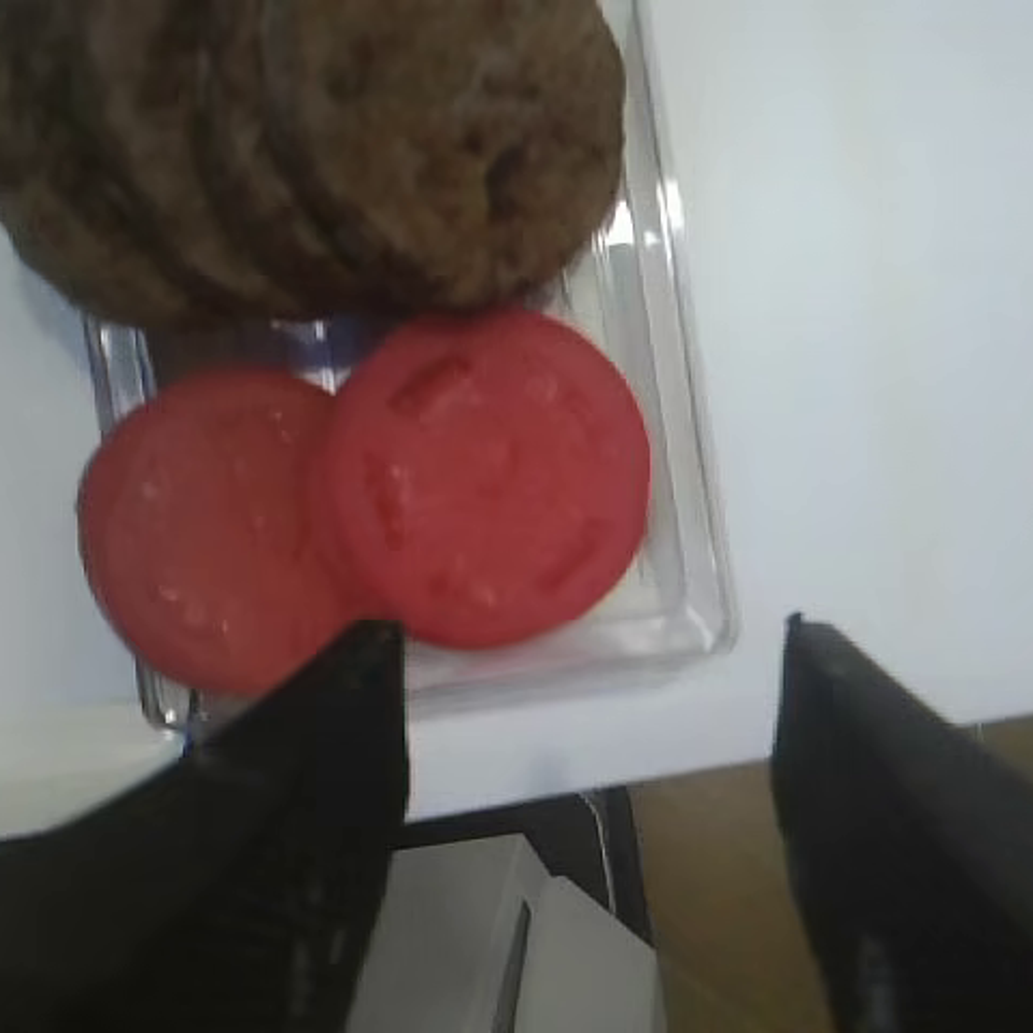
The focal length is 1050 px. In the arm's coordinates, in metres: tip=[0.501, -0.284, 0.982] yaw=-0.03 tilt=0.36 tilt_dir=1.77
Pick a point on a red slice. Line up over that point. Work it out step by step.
Red slice: at (489, 446)
Going straight down, the gripper lands at: (638, 565)
Offset right in the image ≈ -0.036 m
Offset up in the image ≈ 0.030 m
Image right, in the arm's axes = (cos(yaw), sin(yaw)) = (cos(-0.03), sin(-0.03)) = (1.000, -0.030)
Image up, in the arm's axes = (-sin(yaw), cos(yaw)) = (0.030, 1.000)
Move = offset right × image right + offset up × image up = -0.036 × (1.000, -0.030) + 0.030 × (0.030, 1.000) = (-0.035, 0.031) m
Goal = tip + move = (0.501, -0.284) + (-0.035, 0.031) = (0.466, -0.253) m
Length of the move = √((-0.035)² + 0.031²) = 0.047 m
Lined up before the move (within 0.02 m)? 0.047 ≥ 0.02, so no
